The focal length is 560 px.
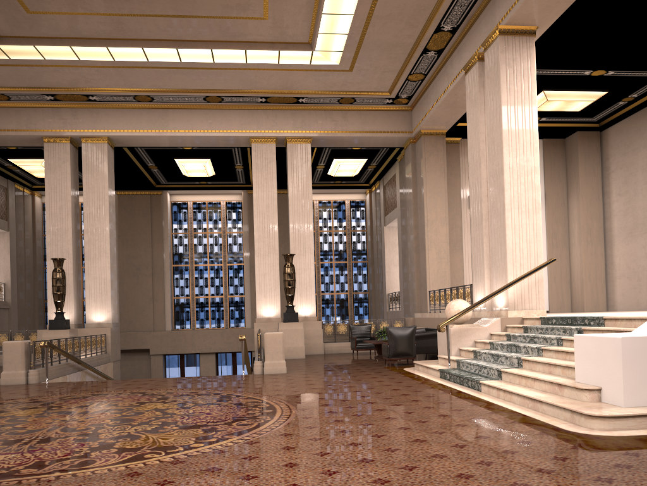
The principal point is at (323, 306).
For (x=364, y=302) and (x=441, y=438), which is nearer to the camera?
(x=441, y=438)

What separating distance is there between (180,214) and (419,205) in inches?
436

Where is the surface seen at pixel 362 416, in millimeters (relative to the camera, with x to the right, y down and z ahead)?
(420, 1184, 6018)

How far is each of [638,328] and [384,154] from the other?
45.8ft

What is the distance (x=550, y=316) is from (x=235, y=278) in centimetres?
1588

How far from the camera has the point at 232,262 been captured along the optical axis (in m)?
23.4

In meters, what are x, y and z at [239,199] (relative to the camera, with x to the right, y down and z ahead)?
(-3.52, -4.54, 23.43)

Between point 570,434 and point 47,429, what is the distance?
17.0ft

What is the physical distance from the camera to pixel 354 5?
11186mm

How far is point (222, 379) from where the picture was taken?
1018 cm

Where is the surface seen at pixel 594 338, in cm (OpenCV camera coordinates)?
(278, 32, 571)

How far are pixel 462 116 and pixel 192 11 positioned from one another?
7.44 meters

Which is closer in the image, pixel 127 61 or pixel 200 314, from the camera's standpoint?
pixel 127 61

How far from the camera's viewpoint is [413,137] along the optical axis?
16.6 metres

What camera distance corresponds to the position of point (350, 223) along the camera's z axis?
2394cm

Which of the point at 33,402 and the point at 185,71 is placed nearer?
the point at 33,402

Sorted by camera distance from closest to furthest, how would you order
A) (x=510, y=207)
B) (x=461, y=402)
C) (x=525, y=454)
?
1. (x=525, y=454)
2. (x=461, y=402)
3. (x=510, y=207)

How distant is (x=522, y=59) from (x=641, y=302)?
26.9ft

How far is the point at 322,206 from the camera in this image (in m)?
23.8

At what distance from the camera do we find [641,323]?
702cm

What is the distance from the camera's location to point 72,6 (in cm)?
1112

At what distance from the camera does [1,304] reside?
64.3 feet

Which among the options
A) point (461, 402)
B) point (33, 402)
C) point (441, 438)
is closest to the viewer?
point (441, 438)
